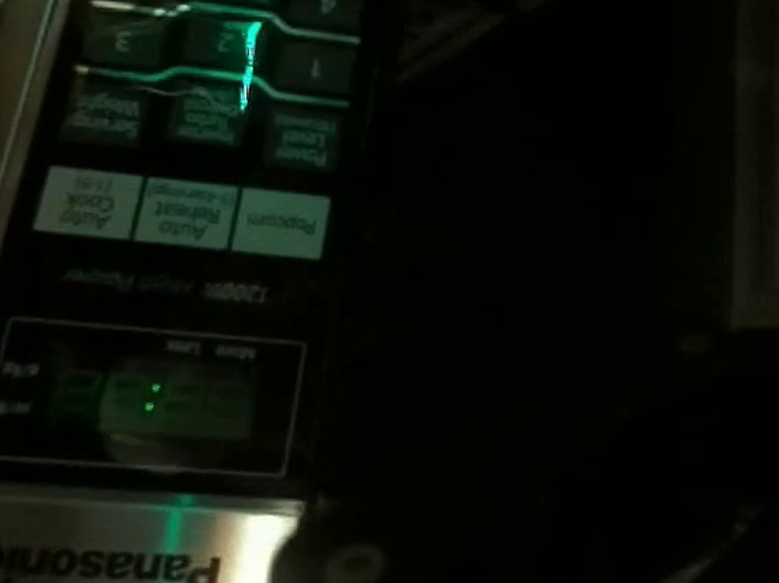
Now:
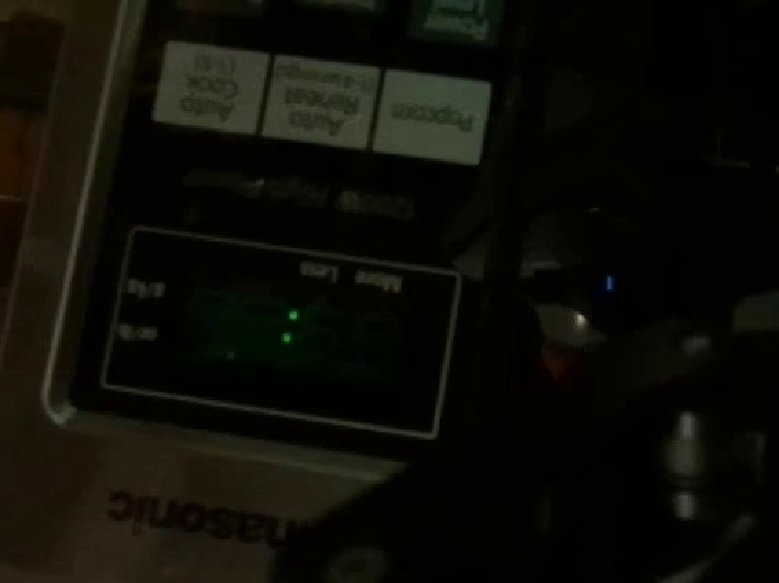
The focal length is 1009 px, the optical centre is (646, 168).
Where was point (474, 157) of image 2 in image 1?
[316, 253]
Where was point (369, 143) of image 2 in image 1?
[228, 244]
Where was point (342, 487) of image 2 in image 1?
[209, 523]
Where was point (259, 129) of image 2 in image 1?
[132, 235]
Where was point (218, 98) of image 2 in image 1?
[95, 211]
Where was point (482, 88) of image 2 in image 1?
[323, 202]
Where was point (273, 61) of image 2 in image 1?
[145, 181]
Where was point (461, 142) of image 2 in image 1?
[306, 242]
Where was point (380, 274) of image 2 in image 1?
[237, 347]
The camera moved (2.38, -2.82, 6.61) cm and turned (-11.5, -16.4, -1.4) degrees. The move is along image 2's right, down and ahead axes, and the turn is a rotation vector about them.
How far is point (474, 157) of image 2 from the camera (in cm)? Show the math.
In image 1: (316, 253)
Lens distortion: small
With the camera's turn undone = (316, 253) rotated by (11.5, 16.4, 1.4) degrees = (617, 45)
Parallax in x = 617 - 474 = 143 px
Pixels from centre = 617 - 646 = -29 px
Depth = (focal length * move right - pixels from centre * move ahead) / parallax = (1009 * 2.38 - (-29) * 6.61) / 143 = (2401.42 - (-191.69)) / 143 = 2593.11 / 143 = 18.1 cm
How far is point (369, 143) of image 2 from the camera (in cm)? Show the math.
In image 1: (228, 244)
Lens distortion: small
With the camera's turn undone = (228, 244) rotated by (11.5, 16.4, 1.4) degrees = (538, 35)
Parallax in x = 538 - 369 = 169 px
Pixels from centre = 538 - 646 = -108 px
Depth = (focal length * move right - pixels from centre * move ahead) / parallax = (1009 * 2.38 - (-108) * 6.61) / 169 = (2401.42 - (-713.88)) / 169 = 3115.3 / 169 = 18.4 cm
